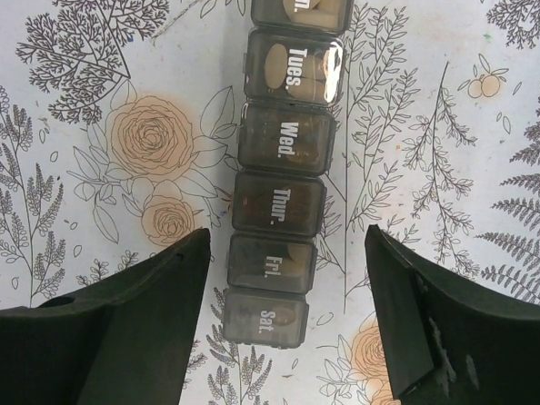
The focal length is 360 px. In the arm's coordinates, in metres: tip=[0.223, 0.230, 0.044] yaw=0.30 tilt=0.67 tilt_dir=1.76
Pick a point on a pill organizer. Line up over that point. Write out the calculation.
Pill organizer: at (257, 316)
Where the gripper would land: (286, 230)
Error right in the picture ≈ -0.013 m
Error up in the picture ≈ -0.043 m
Picture right, in the arm's axes = (cos(yaw), sin(yaw)) = (cos(0.30), sin(0.30)) = (0.955, 0.296)
Picture up, in the arm's axes = (-sin(yaw), cos(yaw)) = (-0.296, 0.955)
Move = error right · picture right + error up · picture up = -0.013 · (0.955, 0.296) + (-0.043) · (-0.296, 0.955) = (0.000, -0.045) m
New position = tip + move = (0.223, 0.230) + (0.000, -0.045) = (0.223, 0.185) m
Length of the move = √(0.000² + (-0.045)²) = 0.045 m
Lined up before the move (within 0.02 m)? 0.045 ≥ 0.02, so no
